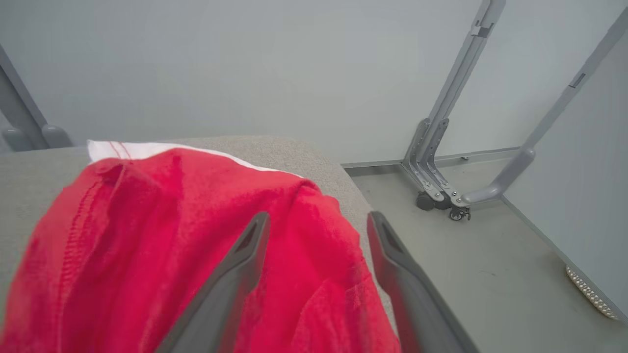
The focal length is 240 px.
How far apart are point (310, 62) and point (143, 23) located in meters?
0.337

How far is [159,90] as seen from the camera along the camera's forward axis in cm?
51.7

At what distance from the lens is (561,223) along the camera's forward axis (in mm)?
590

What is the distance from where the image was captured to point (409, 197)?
794mm

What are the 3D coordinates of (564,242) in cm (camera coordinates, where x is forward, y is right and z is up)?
(58.3, 65.0, -12.4)

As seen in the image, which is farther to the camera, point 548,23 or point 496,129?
point 496,129

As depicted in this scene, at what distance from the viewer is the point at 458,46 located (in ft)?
2.101

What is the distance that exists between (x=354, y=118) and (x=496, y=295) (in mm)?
595

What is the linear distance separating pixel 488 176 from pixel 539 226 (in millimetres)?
376

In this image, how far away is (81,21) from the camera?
0.400m

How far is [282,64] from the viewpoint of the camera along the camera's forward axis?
0.553 metres

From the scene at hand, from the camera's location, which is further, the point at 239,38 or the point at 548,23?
the point at 548,23

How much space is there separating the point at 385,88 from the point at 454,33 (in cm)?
21.6

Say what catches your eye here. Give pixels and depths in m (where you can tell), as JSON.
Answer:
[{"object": "garment", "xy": [171, 236]}, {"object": "wheeled metal stand", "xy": [441, 191], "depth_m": 0.767}]

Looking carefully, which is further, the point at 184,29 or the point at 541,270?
the point at 541,270

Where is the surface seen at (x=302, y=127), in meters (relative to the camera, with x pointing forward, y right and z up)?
(0.687, -0.025, 0.194)

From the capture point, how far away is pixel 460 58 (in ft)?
2.171

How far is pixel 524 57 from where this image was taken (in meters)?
0.704
